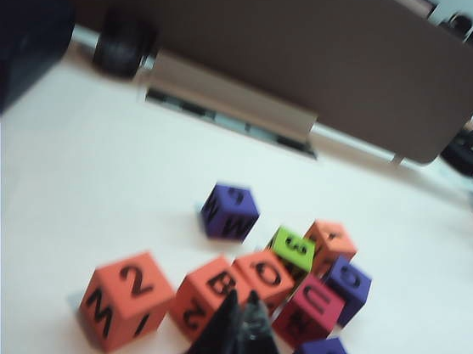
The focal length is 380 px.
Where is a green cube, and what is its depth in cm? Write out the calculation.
Location: (295, 251)
Opposite edges: (278, 228), (310, 270)
Apparent size = √((310 - 278)² + (270 - 228)²) = 53 px
True size ≈ 6.4 cm
Depth = focal length · true size / apparent size = 380 · 6.4 / 53 = 45.9 cm
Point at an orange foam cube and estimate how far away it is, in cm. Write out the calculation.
Location: (261, 268)
Opposite edges: (249, 254), (285, 298)
Apparent size = √((285 - 249)² + (298 - 254)²) = 57 px
True size ≈ 5.9 cm
Depth = focal length · true size / apparent size = 380 · 5.9 / 57 = 39.3 cm
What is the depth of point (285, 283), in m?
0.412
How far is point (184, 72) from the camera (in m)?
0.755
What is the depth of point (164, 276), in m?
0.344
